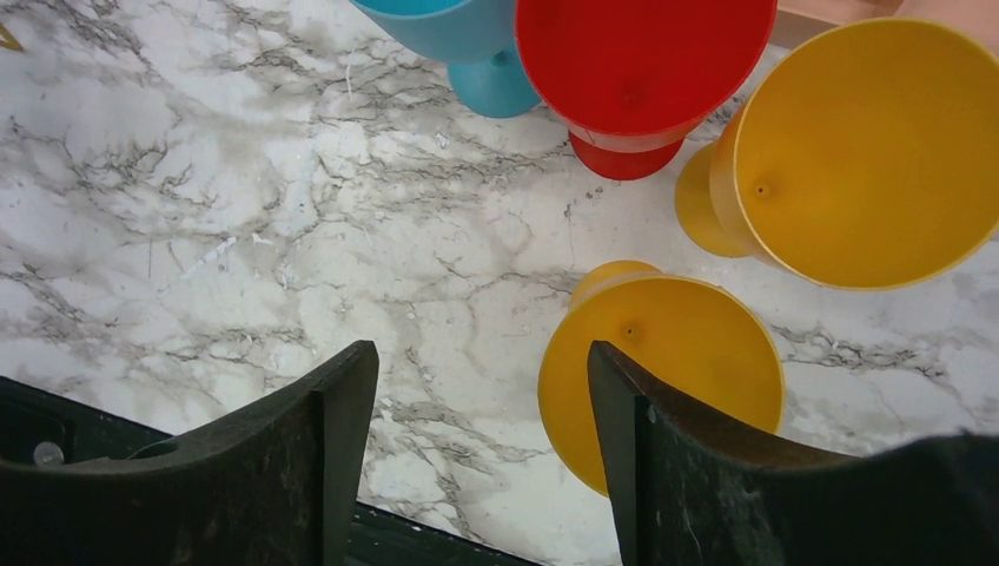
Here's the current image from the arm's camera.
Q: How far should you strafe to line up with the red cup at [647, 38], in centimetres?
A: Right by 6.7 cm
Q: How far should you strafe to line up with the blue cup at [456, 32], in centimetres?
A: Left by 1.2 cm
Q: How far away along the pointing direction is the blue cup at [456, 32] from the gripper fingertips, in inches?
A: Approximately 4.6 in
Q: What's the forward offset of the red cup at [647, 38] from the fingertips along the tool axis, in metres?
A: Approximately 0.138 m
